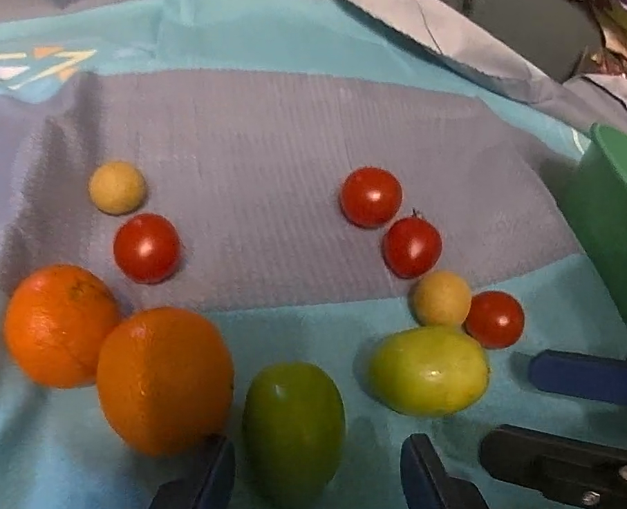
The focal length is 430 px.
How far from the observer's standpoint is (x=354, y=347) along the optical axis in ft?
0.554

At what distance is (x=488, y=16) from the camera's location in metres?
0.497

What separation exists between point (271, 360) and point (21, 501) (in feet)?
0.338

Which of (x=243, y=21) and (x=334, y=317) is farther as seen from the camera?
(x=243, y=21)

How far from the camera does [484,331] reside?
177 millimetres

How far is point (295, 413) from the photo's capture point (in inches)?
4.53

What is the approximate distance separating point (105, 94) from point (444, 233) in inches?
8.28

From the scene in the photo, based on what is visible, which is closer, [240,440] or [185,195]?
[240,440]

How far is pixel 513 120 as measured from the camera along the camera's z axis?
1.252 feet

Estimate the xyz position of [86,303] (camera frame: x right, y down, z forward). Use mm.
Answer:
(-71, 13, 120)

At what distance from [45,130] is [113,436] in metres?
0.150

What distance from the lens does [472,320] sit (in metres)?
0.180

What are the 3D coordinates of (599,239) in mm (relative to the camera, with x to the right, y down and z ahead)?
(166, -16, 209)

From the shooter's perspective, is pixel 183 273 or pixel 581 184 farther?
pixel 581 184

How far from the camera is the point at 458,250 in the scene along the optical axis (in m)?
0.219

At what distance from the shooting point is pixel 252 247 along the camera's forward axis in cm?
19.3

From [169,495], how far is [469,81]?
0.480 meters
